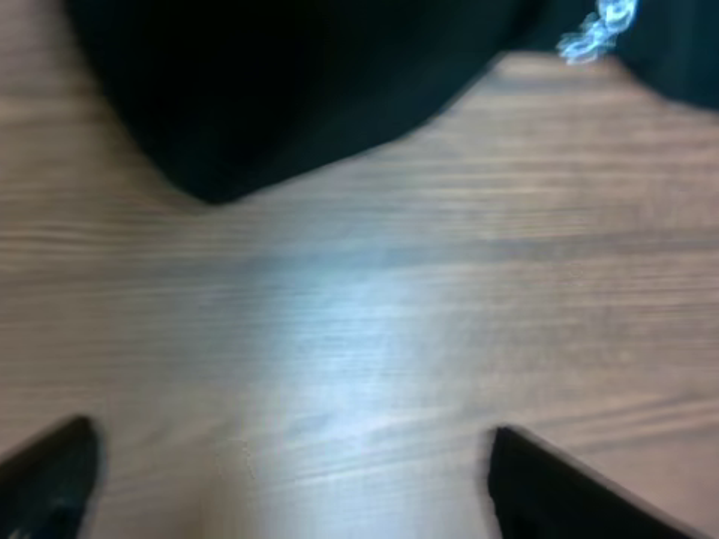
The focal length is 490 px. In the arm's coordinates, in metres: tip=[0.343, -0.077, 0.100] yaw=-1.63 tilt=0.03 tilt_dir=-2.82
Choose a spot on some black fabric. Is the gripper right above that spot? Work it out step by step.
Black fabric: at (259, 89)
Going straight down, the gripper lands at: (291, 229)
Offset right in the image ~ -0.011 m
Offset up in the image ~ 0.051 m
Image right, in the arm's axes = (cos(yaw), sin(yaw)) = (cos(-1.63), sin(-1.63)) = (-0.059, -0.998)
Image up, in the arm's axes = (-sin(yaw), cos(yaw)) = (0.998, -0.059)
Move = offset right * image right + offset up * image up = -0.011 * (-0.059, -0.998) + 0.051 * (0.998, -0.059) = (0.052, 0.008) m
Goal = tip + move = (0.343, -0.077) + (0.052, 0.008) = (0.395, -0.069) m
Distance to move = sqrt(0.052**2 + 0.008**2) = 0.053 m
Lined up (within 0.02 m)? 0.053 >= 0.02, so no
